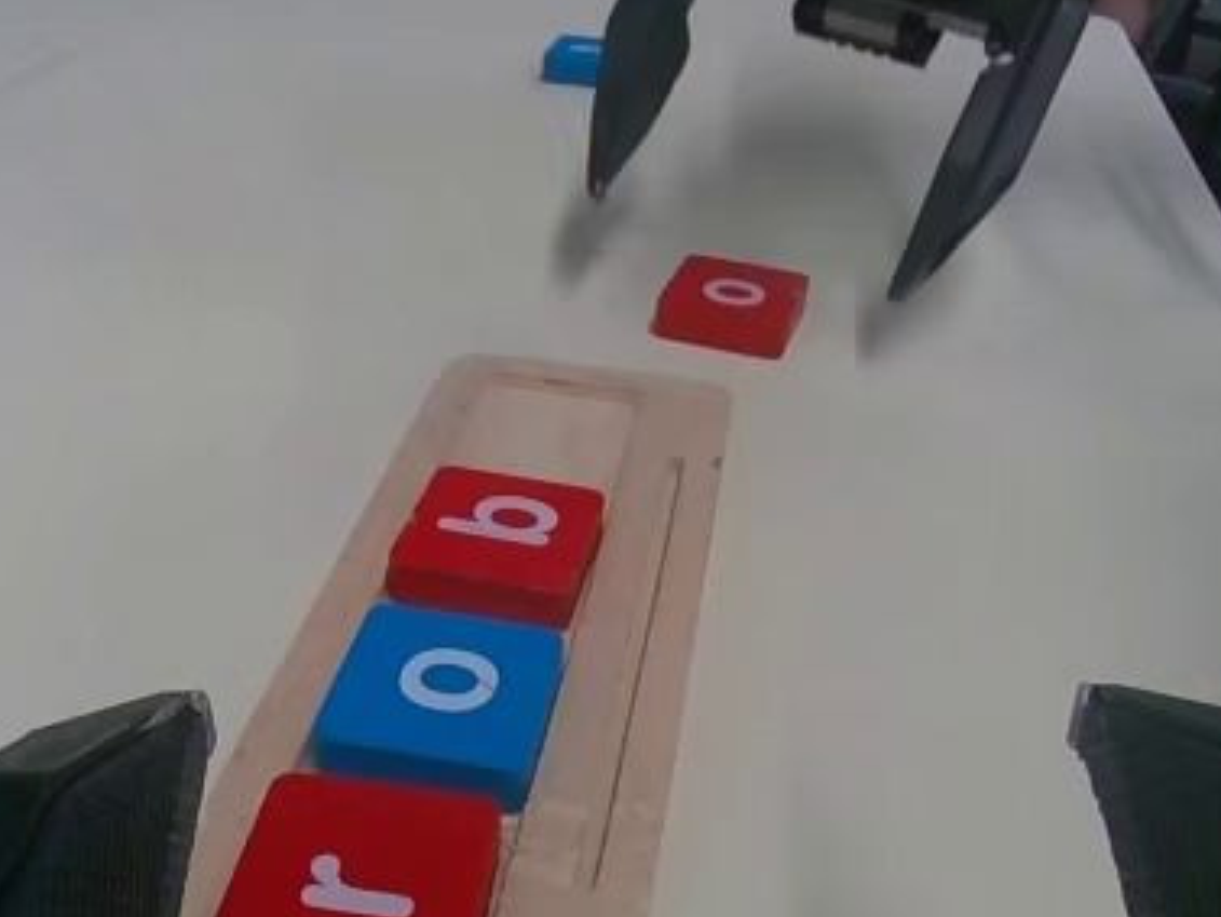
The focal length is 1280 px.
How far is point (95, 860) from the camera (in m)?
0.079
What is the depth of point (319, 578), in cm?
22.0
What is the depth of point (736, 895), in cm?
17.2
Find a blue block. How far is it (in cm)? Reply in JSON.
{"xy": [438, 695], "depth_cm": 18.2}
